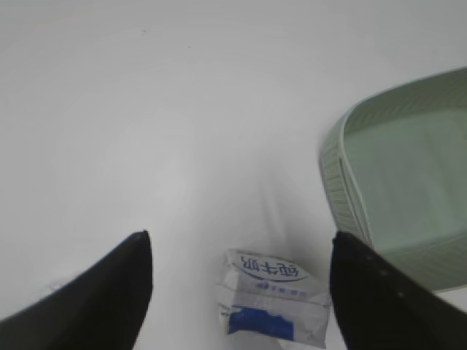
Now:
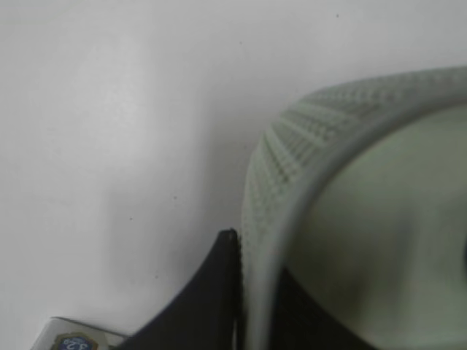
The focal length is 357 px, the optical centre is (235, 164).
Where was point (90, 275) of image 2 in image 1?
[244, 218]
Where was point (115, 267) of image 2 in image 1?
[257, 211]
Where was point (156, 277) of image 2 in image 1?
[281, 213]
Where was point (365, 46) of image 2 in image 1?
[360, 64]
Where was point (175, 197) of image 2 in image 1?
[281, 164]
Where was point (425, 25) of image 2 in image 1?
[389, 46]
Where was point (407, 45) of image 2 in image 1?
[382, 58]
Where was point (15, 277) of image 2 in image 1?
[205, 226]
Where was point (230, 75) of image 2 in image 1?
[294, 93]
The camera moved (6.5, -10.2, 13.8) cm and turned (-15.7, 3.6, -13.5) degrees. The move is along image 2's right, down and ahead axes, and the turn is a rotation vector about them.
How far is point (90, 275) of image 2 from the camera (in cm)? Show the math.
In image 1: (244, 218)
Lens distortion: small
With the camera's turn undone = (244, 218) rotated by (15.7, -3.6, 13.5) degrees = (220, 118)
Parallax in y = 118 − 275 = -157 px
Pixels from centre = 118 − 164 = -46 px
Depth = (focal length × move down − pixels from centre × move ahead) ÷ parallax = (357 × (-10.2) − (-46) × 13.8) ÷ (-157) = (-3641.4 − (-634.8)) ÷ (-157) = -3006.6 ÷ (-157) = 19.2 cm
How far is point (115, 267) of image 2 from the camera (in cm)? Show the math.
In image 1: (257, 211)
Lens distortion: small
With the camera's turn undone = (257, 211) rotated by (15.7, -3.6, 13.5) degrees = (235, 115)
Parallax in y = 115 − 267 = -152 px
Pixels from centre = 115 − 164 = -49 px
Depth = (focal length × move down − pixels from centre × move ahead) ÷ parallax = (357 × (-10.2) − (-49) × 13.8) ÷ (-152) = (-3641.4 − (-676.2)) ÷ (-152) = -2965.2 ÷ (-152) = 19.5 cm
